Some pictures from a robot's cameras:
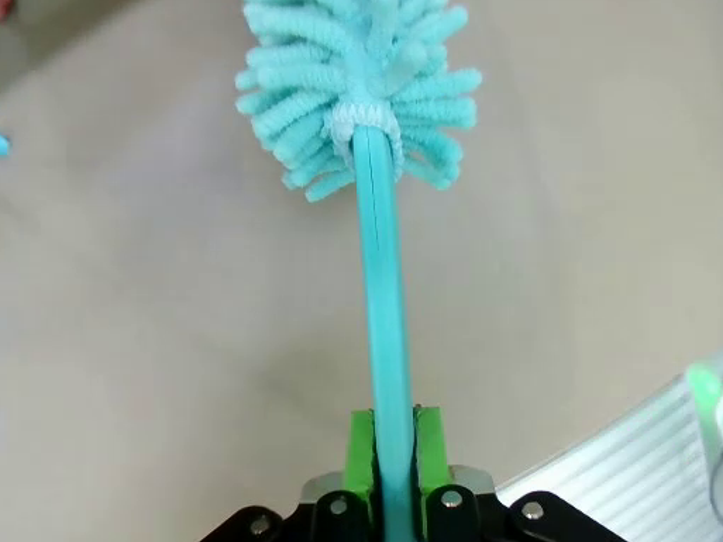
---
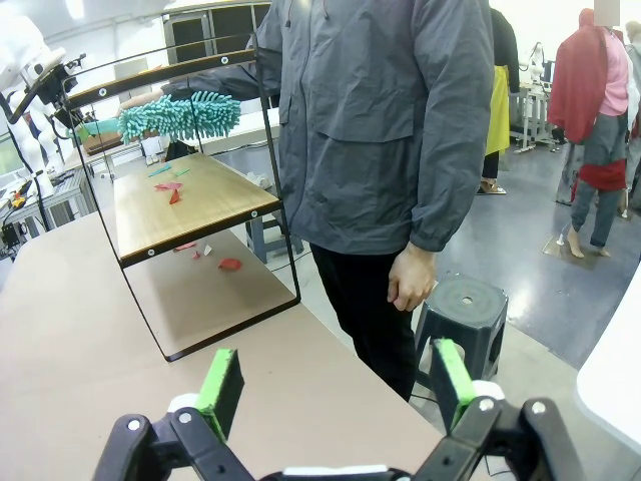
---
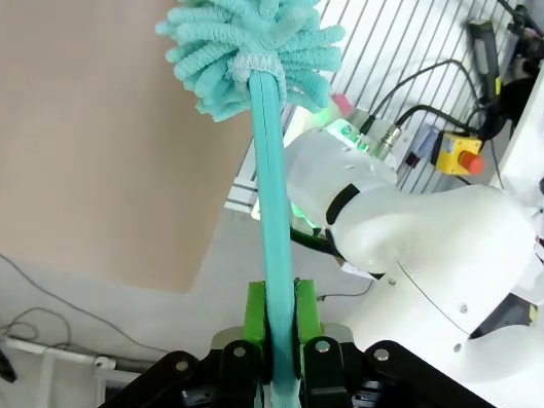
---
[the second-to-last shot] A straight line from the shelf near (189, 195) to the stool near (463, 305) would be ninety-two centimetres long.
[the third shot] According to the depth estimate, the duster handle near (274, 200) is twelve centimetres from the camera.
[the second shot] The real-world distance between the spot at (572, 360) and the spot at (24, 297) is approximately one hundred ninety centimetres.
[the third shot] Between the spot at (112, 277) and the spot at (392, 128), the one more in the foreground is the spot at (112, 277).
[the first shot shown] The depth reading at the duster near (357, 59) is fourteen centimetres.
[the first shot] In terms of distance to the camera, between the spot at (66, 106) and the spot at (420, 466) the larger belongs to the spot at (66, 106).
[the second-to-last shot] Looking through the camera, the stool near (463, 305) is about one hundred eleven centimetres away.
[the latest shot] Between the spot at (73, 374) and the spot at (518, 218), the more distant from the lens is the spot at (73, 374).
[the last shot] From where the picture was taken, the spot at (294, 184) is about fifty-six centimetres away.
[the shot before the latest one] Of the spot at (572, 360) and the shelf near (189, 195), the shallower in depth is the shelf near (189, 195).
